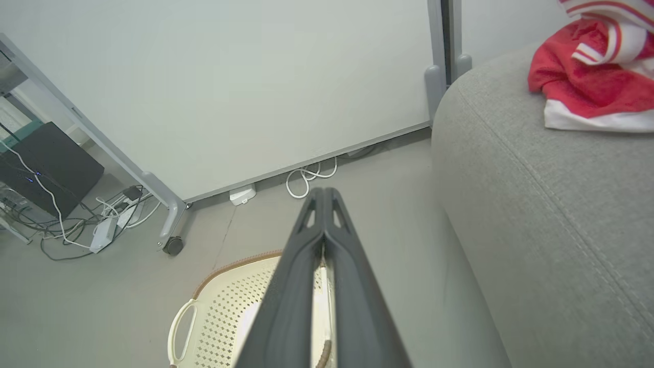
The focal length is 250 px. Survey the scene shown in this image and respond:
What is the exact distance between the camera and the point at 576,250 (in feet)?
0.576

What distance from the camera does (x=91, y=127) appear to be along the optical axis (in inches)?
28.02

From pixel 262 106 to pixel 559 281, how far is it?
68.4 cm

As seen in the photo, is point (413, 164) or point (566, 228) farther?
point (413, 164)

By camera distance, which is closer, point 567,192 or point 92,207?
point 567,192

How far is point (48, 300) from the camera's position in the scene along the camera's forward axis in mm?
947

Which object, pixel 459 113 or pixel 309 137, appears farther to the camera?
pixel 309 137

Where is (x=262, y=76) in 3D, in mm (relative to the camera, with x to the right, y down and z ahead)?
(-161, -272, 640)

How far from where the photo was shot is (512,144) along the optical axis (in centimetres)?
25.3

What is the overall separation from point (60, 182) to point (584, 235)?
218.8 cm

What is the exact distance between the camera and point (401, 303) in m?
0.498

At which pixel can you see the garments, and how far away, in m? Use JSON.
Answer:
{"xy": [587, 76], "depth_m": 0.207}

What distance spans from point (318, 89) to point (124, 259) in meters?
0.974

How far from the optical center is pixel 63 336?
78.0 cm

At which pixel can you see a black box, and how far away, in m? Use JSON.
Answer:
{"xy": [46, 168], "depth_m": 1.388}

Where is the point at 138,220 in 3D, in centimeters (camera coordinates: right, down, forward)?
(-84.4, 17.0, 111.7)

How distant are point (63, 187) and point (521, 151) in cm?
208.4

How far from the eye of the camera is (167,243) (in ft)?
2.716

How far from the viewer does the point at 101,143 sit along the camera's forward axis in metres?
0.745
